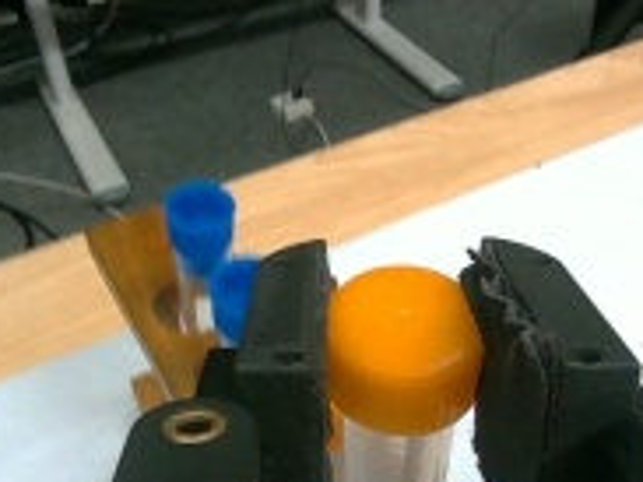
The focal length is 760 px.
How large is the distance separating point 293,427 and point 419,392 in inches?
0.69

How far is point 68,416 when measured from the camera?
0.284 meters

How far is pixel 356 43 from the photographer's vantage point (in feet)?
5.953

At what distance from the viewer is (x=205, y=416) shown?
0.234ft

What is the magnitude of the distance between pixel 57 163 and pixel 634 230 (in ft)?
4.305

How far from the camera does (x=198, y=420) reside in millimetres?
71

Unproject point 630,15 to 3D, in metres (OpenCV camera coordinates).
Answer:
(0.597, -0.433, 1.483)

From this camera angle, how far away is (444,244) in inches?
13.74

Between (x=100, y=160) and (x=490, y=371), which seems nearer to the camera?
(x=490, y=371)

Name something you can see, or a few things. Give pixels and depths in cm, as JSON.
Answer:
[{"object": "orange-capped tube", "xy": [402, 343], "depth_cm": 8.8}]

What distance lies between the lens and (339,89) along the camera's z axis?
65.11 inches

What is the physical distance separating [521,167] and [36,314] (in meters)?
0.267

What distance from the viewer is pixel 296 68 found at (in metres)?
1.730

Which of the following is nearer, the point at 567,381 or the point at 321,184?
the point at 567,381

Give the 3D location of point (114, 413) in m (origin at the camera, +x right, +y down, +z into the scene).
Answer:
(-0.078, 0.065, 0.285)

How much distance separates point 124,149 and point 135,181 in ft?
0.374

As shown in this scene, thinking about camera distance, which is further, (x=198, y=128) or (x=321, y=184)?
(x=198, y=128)

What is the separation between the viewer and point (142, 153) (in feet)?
4.889
